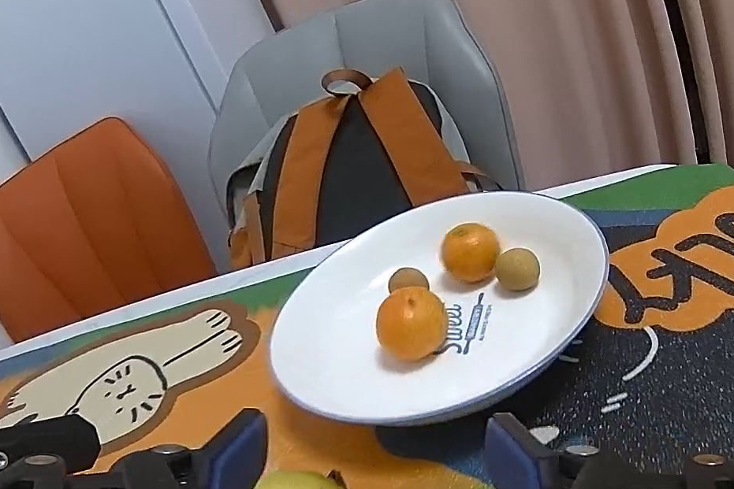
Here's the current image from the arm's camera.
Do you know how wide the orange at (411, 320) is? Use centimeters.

roughly 4.0 centimetres

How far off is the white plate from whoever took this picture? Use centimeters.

roughly 34.7 centimetres

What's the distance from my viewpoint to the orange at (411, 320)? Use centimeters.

roughly 32.7 centimetres

